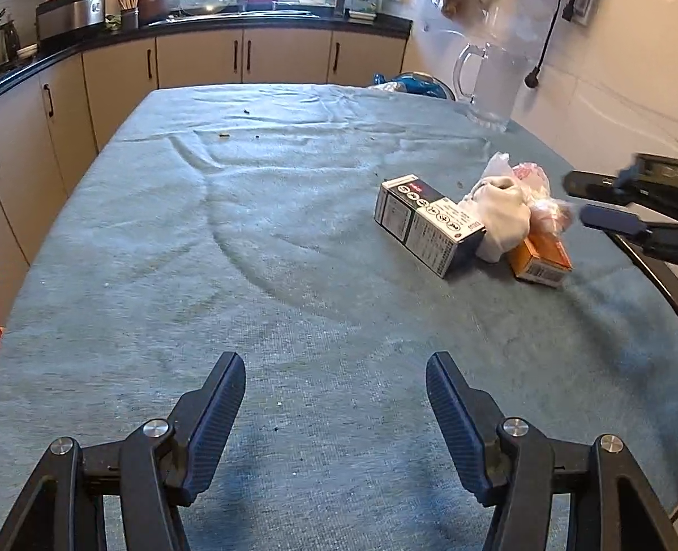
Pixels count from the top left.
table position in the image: [282, 253]
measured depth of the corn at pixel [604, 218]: Corn not found.
